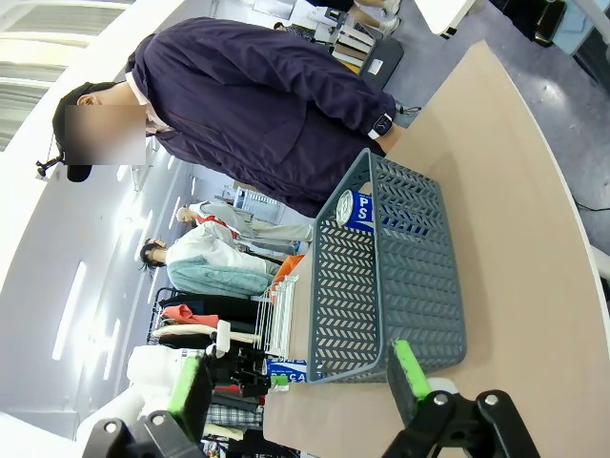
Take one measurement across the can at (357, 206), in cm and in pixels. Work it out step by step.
True span ≈ 5.9 cm
Opposite edges: (353, 228), (361, 193)
Span in the image = √((361 - 353)² + (228 - 193)²) = 36 px
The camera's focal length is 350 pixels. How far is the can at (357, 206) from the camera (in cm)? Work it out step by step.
Depth = focal length × true span / span in the image = 350 × 5.9 / 36 = 57.4 cm
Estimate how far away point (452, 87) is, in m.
0.505
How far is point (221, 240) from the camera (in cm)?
197.1
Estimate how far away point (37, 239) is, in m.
2.220
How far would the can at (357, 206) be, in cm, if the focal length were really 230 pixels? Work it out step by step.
Depth = focal length × true span / span in the image = 230 × 5.9 / 36 = 37.7 cm
